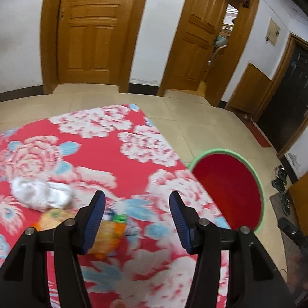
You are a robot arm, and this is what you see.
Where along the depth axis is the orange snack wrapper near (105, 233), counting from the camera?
12.7 centimetres
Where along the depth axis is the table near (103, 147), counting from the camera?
24.5 centimetres
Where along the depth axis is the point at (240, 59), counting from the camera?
140.5 centimetres
